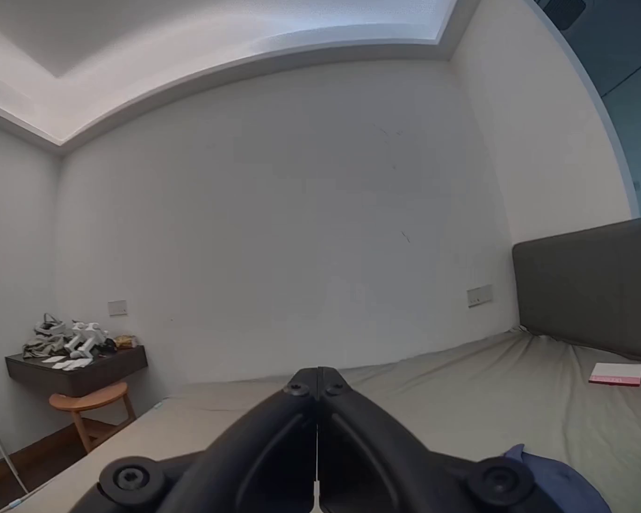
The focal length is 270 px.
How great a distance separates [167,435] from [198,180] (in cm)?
132.6

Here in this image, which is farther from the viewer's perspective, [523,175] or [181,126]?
[181,126]

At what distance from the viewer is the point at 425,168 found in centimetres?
138.3

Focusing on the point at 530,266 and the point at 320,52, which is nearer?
the point at 530,266

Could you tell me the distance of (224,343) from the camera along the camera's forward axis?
135.2 centimetres

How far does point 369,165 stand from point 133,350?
1746 millimetres

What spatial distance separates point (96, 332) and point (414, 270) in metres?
1.767

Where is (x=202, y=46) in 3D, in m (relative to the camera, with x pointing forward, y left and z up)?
(1.364, 0.827, 1.484)

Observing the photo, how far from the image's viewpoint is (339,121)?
1.418 metres

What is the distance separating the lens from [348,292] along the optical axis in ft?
4.430

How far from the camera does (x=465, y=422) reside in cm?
63.7

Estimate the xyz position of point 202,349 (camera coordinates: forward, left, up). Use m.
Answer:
(1.353, 0.669, -0.527)

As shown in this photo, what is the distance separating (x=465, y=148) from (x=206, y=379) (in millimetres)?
2064

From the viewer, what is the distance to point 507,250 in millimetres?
1332

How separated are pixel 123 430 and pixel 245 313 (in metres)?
0.856

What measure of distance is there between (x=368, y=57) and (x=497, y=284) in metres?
1.643

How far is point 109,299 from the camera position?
138.7 centimetres

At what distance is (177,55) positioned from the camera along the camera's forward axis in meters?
1.364

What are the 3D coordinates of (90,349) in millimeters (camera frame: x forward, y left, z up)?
(1009, 1227, -499)

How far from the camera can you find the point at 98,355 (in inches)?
41.66
